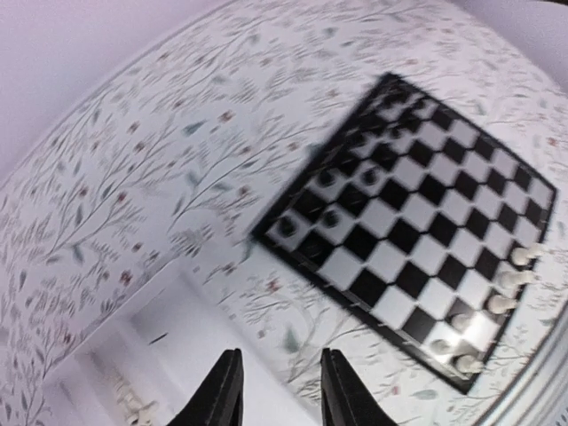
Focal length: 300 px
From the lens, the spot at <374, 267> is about 27.8 centimetres away.
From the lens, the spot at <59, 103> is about 41.4 centimetres away.
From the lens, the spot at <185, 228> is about 33.0 centimetres away.
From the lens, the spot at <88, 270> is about 32.6 centimetres away.
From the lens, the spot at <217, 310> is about 29.6 centimetres away.
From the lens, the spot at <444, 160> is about 30.6 centimetres away.
